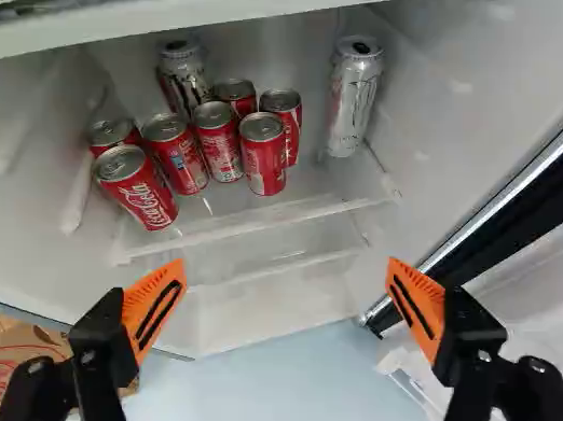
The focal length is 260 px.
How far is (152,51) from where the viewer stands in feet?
1.278

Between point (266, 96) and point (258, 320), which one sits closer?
point (266, 96)

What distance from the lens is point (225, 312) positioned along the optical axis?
25.14 inches

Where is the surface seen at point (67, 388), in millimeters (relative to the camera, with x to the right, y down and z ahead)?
(-88, 73, 104)

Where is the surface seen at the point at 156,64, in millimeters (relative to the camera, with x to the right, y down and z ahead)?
(-197, -233, 404)

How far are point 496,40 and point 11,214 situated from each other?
0.401m

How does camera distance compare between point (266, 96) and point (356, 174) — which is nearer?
point (266, 96)

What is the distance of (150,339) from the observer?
139mm

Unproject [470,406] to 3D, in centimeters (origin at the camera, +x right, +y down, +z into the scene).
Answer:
(6.5, 6.7, 8.6)

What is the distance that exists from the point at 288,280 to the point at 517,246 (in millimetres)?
510

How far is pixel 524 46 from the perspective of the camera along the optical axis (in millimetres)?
172

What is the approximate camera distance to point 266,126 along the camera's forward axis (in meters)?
0.304

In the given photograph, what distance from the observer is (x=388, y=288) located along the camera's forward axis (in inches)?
6.94

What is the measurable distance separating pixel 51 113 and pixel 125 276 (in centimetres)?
20.9

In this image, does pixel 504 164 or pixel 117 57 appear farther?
pixel 117 57

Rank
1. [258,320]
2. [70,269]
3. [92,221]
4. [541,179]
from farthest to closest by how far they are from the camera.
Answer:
[258,320], [92,221], [70,269], [541,179]

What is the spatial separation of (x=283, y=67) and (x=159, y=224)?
1.114ft

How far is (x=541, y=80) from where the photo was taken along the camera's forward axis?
168 mm

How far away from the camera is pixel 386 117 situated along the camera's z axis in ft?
1.152

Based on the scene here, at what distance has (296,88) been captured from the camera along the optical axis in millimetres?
487

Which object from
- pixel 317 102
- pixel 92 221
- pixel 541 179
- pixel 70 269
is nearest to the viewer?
pixel 541 179

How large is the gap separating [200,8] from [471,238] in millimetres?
327

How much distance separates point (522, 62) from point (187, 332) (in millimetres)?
645
